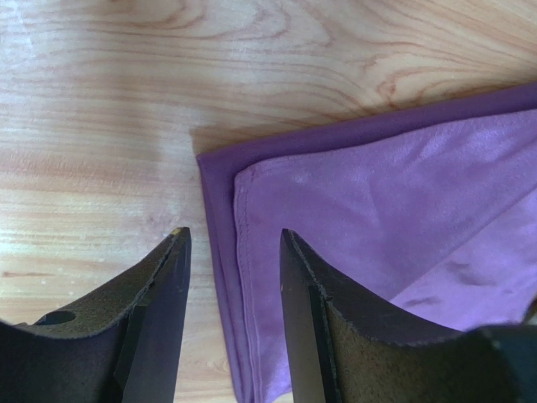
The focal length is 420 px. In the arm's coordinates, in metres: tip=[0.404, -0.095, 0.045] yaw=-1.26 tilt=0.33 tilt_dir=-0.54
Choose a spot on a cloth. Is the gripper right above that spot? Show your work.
Cloth: pixel (444, 195)
Going straight down, the gripper lands at: (216, 185)
Error right in the picture ≈ 0.120 m
Error up in the picture ≈ -0.029 m
Picture right, in the arm's axes = (cos(yaw), sin(yaw)) = (cos(-1.26), sin(-1.26)) = (0.306, -0.952)
Picture up, in the arm's axes = (-sin(yaw), cos(yaw)) = (0.952, 0.306)
Move = error right · picture right + error up · picture up = 0.120 · (0.306, -0.952) + (-0.029) · (0.952, 0.306) = (0.009, -0.123) m
New position = tip + move = (0.404, -0.095) + (0.009, -0.123) = (0.413, -0.218) m
Length of the move = √(0.009² + (-0.123)²) = 0.123 m
Lined up (within 0.02 m)? 0.123 ≥ 0.02, so no
